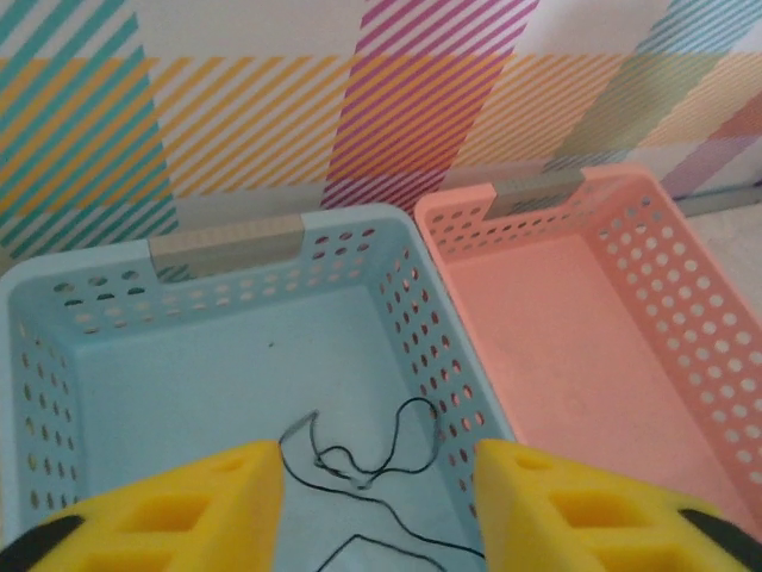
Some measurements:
### Where would you grab the pink basket located at column 617, row 342, its left or right side, to pull it out toward the nearest side edge of the image?
Right.

### Suppose I mirror this picture across its vertical axis. Would the pink basket located at column 617, row 342 then appear on the right or left?
Left.

